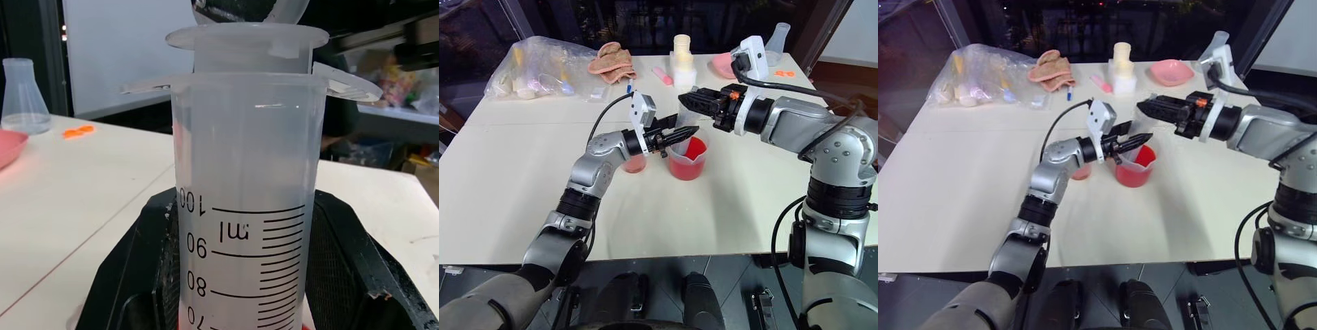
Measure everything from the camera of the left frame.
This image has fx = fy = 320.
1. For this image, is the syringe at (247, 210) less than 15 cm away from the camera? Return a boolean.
True
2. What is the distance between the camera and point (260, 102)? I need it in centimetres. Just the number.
7.1
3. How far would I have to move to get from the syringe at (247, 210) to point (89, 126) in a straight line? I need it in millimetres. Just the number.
700
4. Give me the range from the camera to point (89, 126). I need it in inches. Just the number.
27.6
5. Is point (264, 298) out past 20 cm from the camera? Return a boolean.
False
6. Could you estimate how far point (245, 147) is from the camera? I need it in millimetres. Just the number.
73
